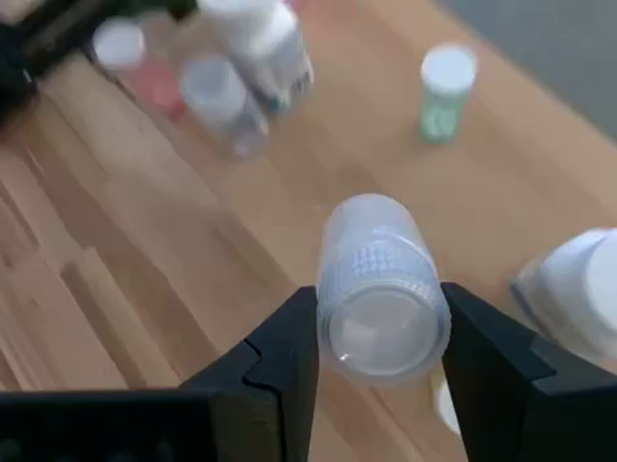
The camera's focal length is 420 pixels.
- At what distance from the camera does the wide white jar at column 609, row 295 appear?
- 140 mm
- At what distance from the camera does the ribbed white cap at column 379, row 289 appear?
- 86 mm
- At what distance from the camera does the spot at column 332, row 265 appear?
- 101 mm
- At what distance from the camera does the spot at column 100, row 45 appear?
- 238 mm
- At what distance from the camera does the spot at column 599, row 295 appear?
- 141 mm
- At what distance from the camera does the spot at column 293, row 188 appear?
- 265 mm
